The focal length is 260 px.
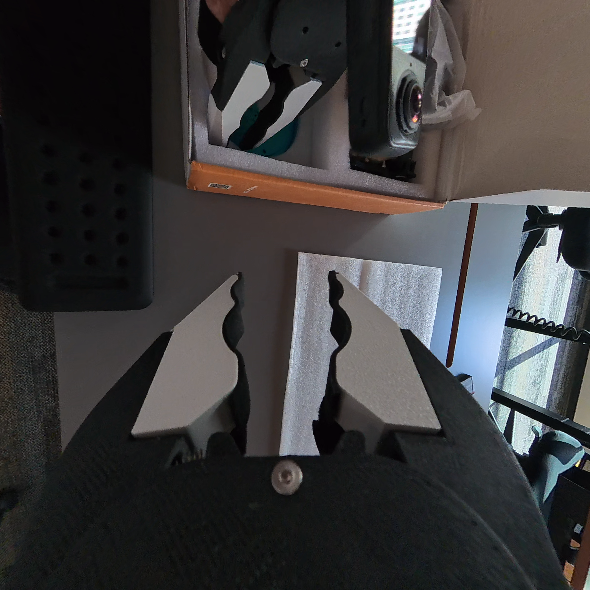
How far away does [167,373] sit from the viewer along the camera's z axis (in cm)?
7.6

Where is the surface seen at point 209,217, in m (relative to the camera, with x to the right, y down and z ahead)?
(-0.093, -0.083, 0.280)

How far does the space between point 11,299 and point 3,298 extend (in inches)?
0.67

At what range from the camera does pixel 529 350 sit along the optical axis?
2046mm

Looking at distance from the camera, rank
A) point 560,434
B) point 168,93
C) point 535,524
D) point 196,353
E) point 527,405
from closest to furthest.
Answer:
1. point 535,524
2. point 196,353
3. point 168,93
4. point 527,405
5. point 560,434

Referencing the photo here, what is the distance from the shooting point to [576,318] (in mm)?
2287

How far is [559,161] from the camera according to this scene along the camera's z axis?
1.016 ft

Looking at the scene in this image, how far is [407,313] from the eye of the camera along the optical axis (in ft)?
1.40

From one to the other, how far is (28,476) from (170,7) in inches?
49.85

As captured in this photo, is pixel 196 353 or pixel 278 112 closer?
pixel 196 353

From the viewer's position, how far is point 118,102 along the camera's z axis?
0.718 feet

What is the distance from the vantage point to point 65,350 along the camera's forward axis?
0.797 ft

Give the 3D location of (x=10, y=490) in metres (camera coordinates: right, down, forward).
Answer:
(-0.892, 0.615, 0.788)

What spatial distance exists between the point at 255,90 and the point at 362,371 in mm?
198

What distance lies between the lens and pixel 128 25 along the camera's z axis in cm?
21.5

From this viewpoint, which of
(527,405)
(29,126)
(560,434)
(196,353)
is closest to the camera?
(196,353)

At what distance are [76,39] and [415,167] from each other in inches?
13.28

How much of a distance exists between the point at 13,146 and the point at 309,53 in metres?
0.23

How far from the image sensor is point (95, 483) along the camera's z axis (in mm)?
52

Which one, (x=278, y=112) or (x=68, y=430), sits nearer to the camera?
(x=278, y=112)

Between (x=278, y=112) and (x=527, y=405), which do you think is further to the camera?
(x=527, y=405)

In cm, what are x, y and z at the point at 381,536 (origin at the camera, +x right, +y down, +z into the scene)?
(1.4, 4.0, 4.3)

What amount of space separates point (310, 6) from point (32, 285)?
0.28m
